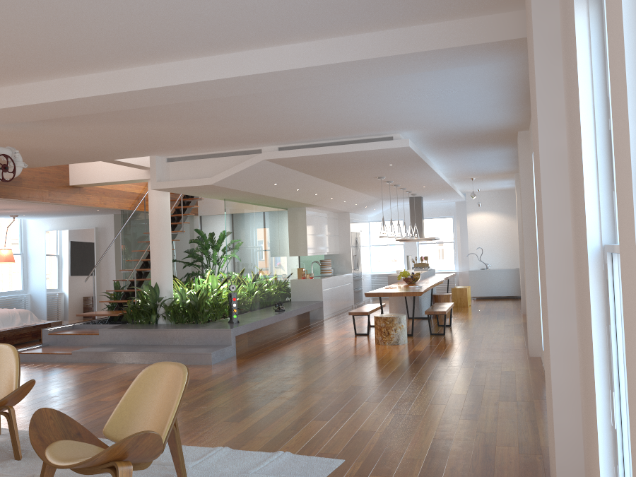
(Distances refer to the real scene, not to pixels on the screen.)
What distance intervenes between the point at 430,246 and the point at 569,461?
14231mm

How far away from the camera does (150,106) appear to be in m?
5.19

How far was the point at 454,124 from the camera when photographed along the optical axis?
6938 millimetres

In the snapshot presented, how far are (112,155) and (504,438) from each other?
19.3 ft

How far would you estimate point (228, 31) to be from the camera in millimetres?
4008

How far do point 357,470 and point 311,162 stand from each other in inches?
194

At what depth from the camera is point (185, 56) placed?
446cm

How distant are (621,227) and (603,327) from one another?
87 cm

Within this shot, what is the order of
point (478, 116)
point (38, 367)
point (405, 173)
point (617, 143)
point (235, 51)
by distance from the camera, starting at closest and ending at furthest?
point (617, 143) → point (235, 51) → point (478, 116) → point (38, 367) → point (405, 173)

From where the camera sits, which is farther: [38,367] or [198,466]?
[38,367]

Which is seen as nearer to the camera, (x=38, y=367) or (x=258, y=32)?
(x=258, y=32)

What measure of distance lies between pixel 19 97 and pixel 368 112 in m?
3.11

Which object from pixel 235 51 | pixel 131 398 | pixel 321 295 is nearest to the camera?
pixel 131 398

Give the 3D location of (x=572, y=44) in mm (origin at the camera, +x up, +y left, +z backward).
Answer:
(789, -1034, -2550)

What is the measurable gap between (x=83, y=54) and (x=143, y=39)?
1.81ft

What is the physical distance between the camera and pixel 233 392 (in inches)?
245

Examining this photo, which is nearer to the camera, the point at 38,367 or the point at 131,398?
the point at 131,398

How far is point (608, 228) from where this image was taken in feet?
7.83

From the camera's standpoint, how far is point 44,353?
8564mm

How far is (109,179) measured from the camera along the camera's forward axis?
9702mm

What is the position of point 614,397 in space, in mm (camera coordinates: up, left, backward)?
(-591, -1103, -2352)

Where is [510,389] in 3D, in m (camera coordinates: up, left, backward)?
(-1.41, -1.79, -5.87)

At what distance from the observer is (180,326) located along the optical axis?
29.6ft
